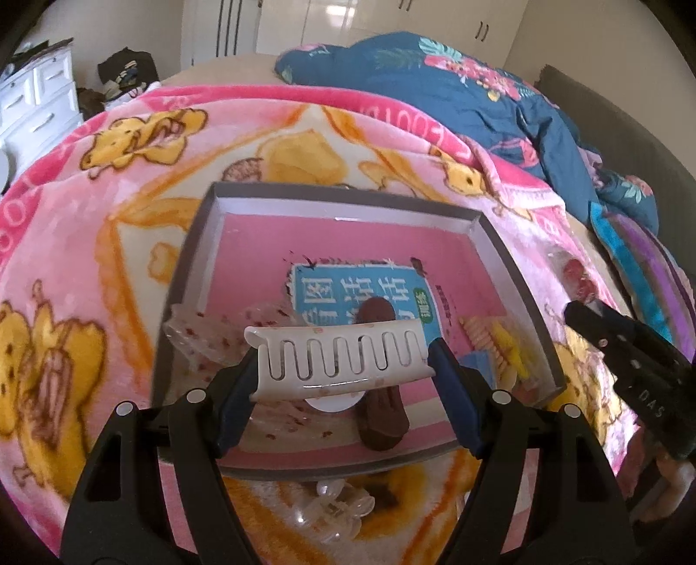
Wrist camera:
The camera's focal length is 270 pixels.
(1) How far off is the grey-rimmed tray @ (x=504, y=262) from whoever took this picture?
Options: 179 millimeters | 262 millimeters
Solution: 262 millimeters
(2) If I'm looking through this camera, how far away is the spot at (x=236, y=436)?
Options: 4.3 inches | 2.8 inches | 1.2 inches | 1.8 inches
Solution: 2.8 inches
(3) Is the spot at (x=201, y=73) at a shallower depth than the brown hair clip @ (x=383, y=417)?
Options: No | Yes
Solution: No
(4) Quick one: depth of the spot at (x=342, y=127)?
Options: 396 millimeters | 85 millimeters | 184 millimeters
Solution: 396 millimeters
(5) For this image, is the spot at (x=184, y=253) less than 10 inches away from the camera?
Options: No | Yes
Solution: Yes
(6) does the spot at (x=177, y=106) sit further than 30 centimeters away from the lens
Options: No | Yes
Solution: Yes
